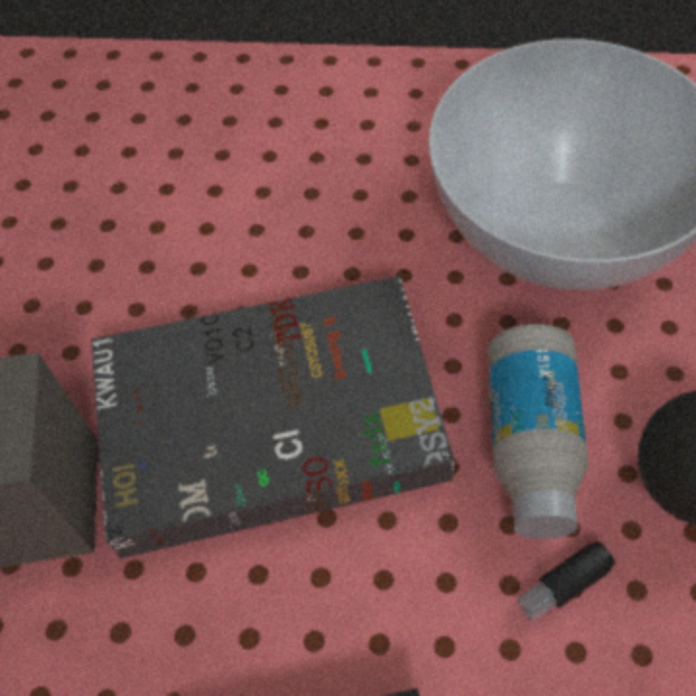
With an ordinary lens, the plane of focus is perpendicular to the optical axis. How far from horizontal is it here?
approximately 32 deg
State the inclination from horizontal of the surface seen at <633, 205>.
approximately 42 deg
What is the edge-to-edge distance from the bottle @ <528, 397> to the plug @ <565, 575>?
approximately 0.9 cm
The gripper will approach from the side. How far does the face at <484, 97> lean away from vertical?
approximately 18 deg
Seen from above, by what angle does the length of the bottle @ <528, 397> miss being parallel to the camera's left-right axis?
approximately 88 deg
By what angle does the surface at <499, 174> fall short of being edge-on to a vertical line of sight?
approximately 45 deg
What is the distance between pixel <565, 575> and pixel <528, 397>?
approximately 8.6 cm
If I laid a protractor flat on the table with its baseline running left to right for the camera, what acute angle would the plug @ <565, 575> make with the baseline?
approximately 32 deg
